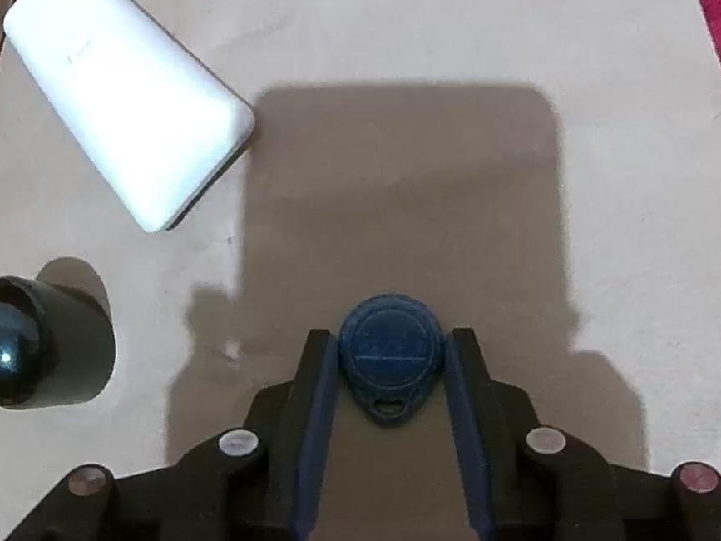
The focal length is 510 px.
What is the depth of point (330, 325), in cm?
13.4
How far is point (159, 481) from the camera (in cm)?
6.9
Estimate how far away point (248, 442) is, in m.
0.077
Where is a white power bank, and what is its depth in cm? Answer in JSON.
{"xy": [140, 102], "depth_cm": 13.6}
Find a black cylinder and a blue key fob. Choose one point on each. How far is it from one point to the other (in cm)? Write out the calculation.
Black cylinder: pixel (37, 343), depth ~ 10.8 cm
Blue key fob: pixel (389, 339), depth ~ 12.2 cm
Offset in the image plane ~ 9.3 cm
Depth offset = 12.2 - 10.8 = 1.4 cm
Distance = sqrt(offset in the image plane**2 + depth offset**2) = sqrt(9.3**2 + 1.4**2) = 9.4 cm
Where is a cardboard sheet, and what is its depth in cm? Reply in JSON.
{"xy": [467, 47], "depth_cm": 15.2}
